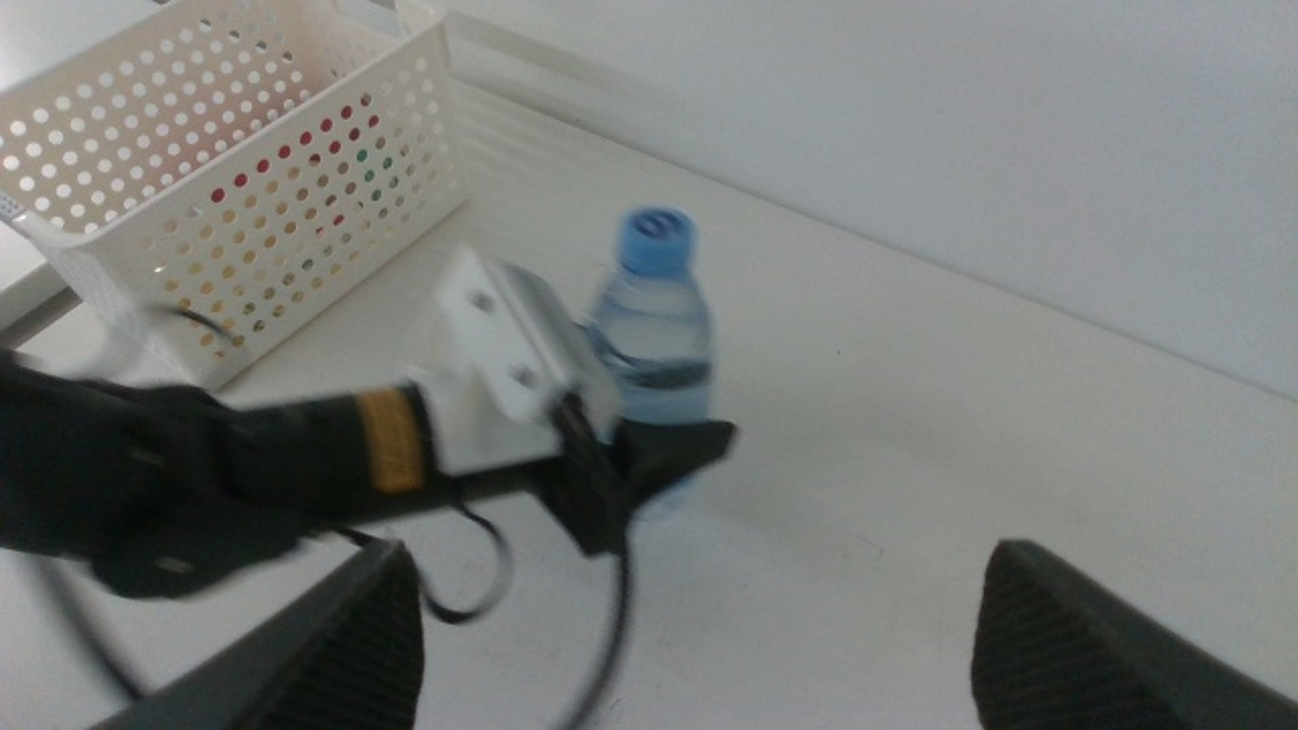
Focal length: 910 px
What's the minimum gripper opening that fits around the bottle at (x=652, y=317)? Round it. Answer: 0.05 m
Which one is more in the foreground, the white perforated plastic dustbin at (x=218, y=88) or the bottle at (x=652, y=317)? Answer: the bottle
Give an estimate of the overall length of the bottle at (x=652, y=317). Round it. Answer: 0.09 m
